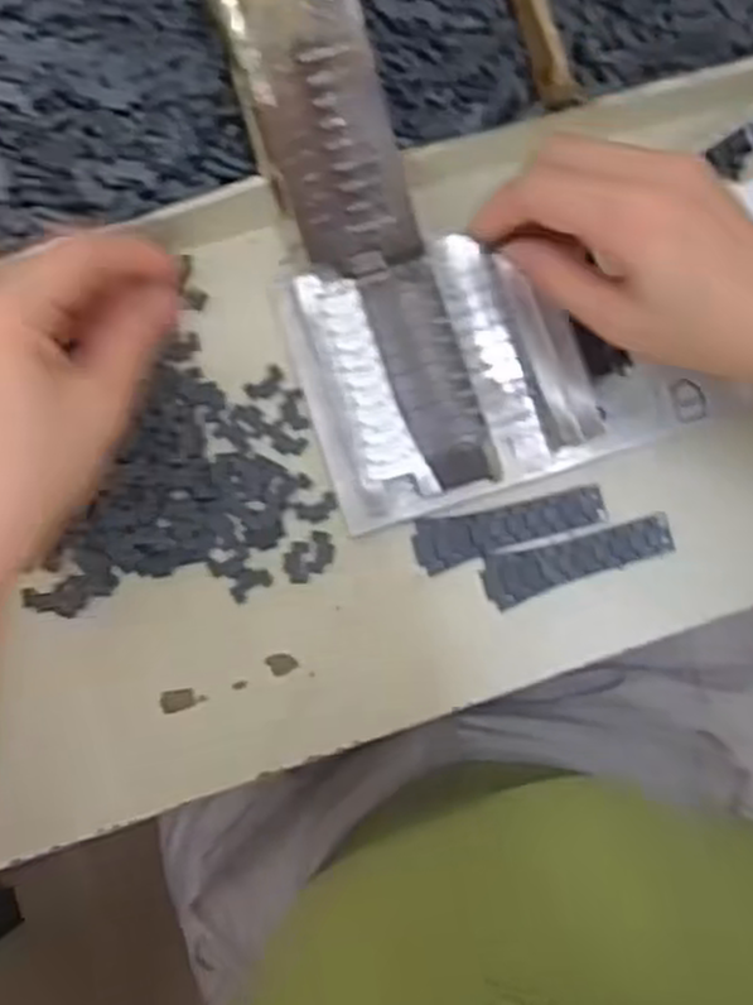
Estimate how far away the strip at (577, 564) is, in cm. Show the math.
Edges: (484, 587), (668, 523)
Physical span ≈ 8.7 cm
Span in pixels = √((668 - 484)² + (587 - 523)²) = 195 px
Focal length ≈ 970 px
Depth = focal length · physical span / span in pixels = 970 · 8.7 / 195 = 43.3 cm
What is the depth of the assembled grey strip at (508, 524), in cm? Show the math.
Edges: (413, 551), (606, 511)
Physical span ≈ 8.8 cm
Span in pixels = √((606 - 413)² + (551 - 511)²) = 197 px
Depth = focal length · physical span / span in pixels = 970 · 8.8 / 197 = 43.3 cm
